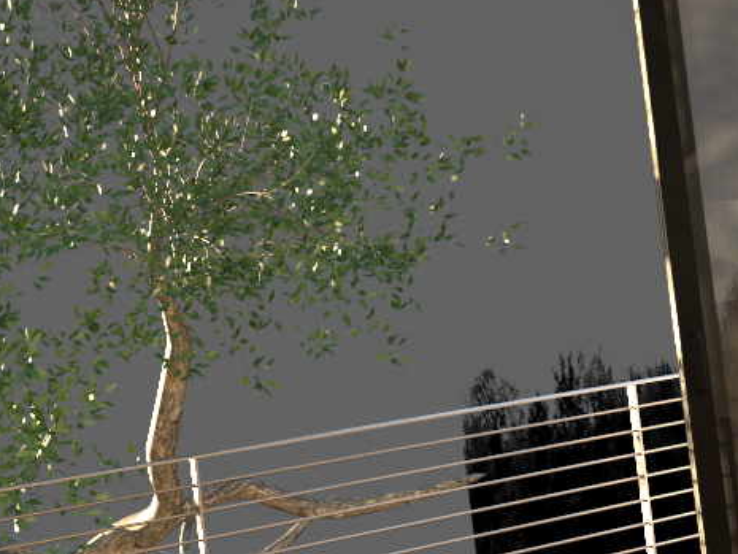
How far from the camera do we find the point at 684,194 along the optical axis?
386cm

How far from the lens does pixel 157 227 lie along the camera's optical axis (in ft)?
20.7

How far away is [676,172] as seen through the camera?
385cm

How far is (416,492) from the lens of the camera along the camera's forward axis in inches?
468

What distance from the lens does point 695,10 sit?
392 cm

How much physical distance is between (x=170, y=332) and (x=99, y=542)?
225 cm

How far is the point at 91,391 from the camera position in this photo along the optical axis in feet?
23.7

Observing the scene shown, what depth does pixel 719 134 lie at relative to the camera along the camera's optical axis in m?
3.93

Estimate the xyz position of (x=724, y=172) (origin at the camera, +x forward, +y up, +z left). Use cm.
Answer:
(393, 30, -100)

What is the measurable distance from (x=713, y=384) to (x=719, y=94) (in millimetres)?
819

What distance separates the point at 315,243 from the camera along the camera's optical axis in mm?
8273

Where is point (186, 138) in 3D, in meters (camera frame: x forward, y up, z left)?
(7.86, 0.78, 1.02)

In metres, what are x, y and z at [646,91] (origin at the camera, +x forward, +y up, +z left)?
(3.84, 0.51, -0.77)

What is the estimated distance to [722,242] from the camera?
12.9ft
